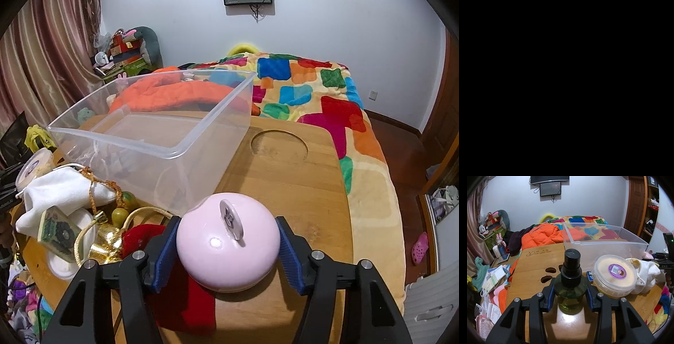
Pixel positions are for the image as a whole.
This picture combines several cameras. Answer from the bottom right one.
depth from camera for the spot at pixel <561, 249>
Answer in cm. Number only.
24.9
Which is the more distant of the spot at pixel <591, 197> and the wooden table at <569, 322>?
spot at pixel <591, 197>
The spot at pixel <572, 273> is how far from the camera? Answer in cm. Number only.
7.3
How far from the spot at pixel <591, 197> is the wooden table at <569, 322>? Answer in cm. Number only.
195.7
